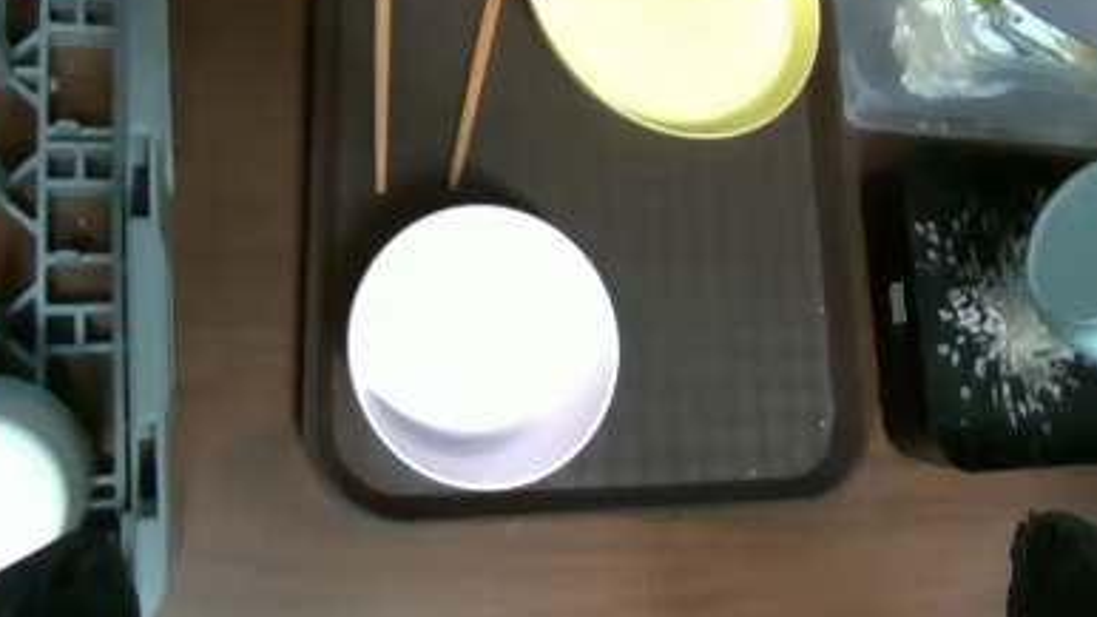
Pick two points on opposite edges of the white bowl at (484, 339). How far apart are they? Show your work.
True size ≈ 12.0 cm
Edges: (483, 206), (483, 487)
Apparent size = 487 − 206 = 281 px
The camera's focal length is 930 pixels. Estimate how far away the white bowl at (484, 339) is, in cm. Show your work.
Distance from the camera = focal length × true size ÷ apparent size = 930 × 12.0 ÷ 281 = 39.7 cm
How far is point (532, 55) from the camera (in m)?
0.479
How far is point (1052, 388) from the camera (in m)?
0.555
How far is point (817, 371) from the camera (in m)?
0.510
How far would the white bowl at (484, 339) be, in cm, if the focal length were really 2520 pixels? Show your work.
Distance from the camera = focal length × true size ÷ apparent size = 2520 × 12.0 ÷ 281 = 107.6 cm
